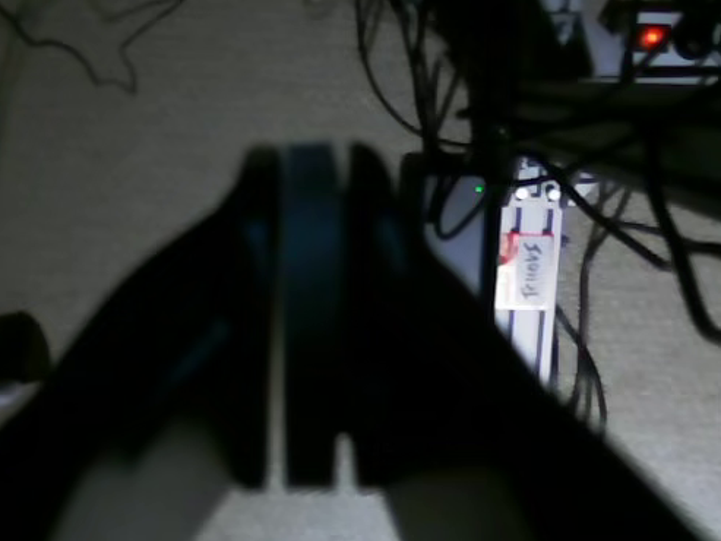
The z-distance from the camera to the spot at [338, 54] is 81.3 cm.
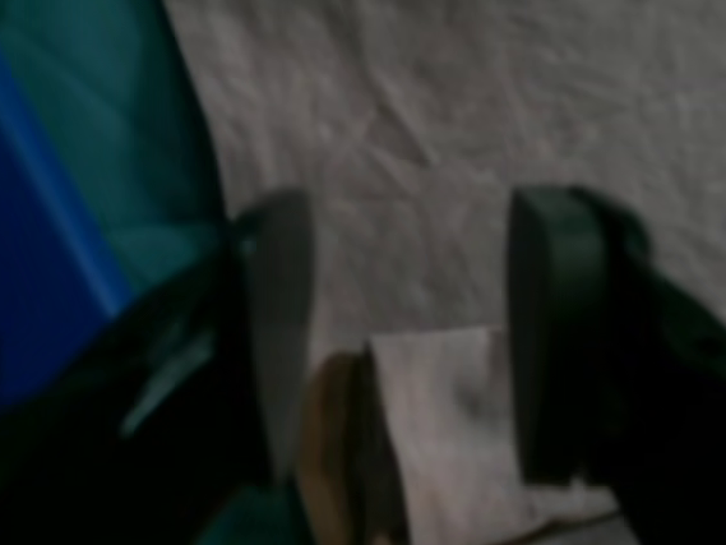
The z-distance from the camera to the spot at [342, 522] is 21.3 cm.
